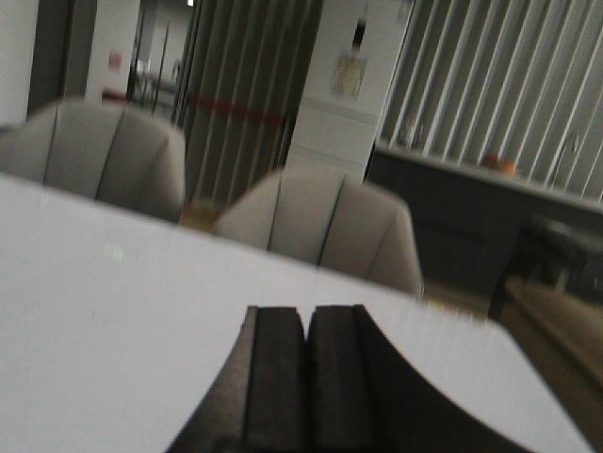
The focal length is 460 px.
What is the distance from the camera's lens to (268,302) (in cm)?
71.9

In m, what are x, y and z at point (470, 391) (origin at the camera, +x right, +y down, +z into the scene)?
(0.226, 0.230, 0.614)

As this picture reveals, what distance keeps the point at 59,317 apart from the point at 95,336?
0.178 feet

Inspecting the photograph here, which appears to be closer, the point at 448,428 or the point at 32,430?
the point at 448,428

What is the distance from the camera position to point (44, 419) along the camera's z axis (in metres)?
0.382

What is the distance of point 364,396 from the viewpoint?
0.087 metres

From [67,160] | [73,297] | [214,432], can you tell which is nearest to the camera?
[214,432]

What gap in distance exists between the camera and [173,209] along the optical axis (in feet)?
3.708

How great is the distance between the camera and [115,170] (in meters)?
1.241

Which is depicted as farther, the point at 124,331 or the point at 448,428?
the point at 124,331

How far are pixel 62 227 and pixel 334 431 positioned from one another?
81.6 cm

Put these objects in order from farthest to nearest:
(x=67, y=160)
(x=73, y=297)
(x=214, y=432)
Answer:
1. (x=67, y=160)
2. (x=73, y=297)
3. (x=214, y=432)

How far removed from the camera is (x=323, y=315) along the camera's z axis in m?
0.113

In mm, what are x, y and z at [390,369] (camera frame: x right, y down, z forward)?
(18, 30, 90)

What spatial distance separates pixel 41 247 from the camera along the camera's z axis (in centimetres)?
69.5

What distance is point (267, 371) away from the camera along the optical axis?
0.298 feet

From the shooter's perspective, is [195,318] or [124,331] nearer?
[124,331]

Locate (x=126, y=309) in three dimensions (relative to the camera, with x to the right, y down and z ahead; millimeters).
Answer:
(-216, 117, 587)

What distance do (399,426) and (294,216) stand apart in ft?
3.397

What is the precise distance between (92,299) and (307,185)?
24.91 inches

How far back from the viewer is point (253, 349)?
0.097 m

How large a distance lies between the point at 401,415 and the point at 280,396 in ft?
0.070
